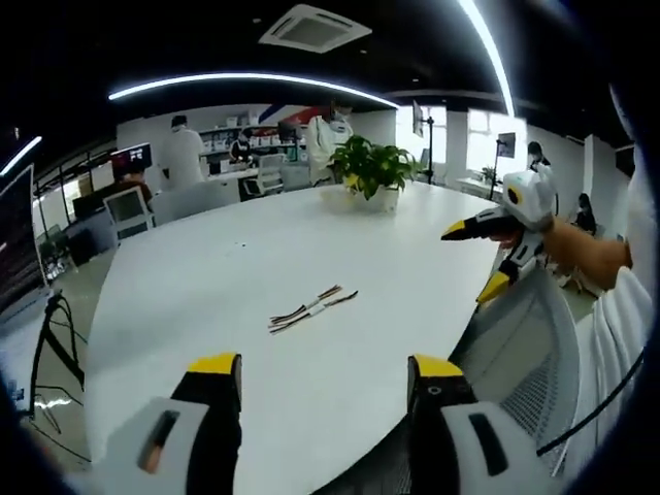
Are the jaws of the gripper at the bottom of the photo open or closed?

The jaws are open, with a gap between them.

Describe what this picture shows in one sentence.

A wide-angle view from a gripper with yellow-tipped jaws shows a white table with a few thin wires and a leafy green plant on it, in an office where several people are around and someone on the right holds another yellow-tipped gripper.

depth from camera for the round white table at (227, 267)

0.5 m

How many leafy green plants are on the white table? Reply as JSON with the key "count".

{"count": 1}

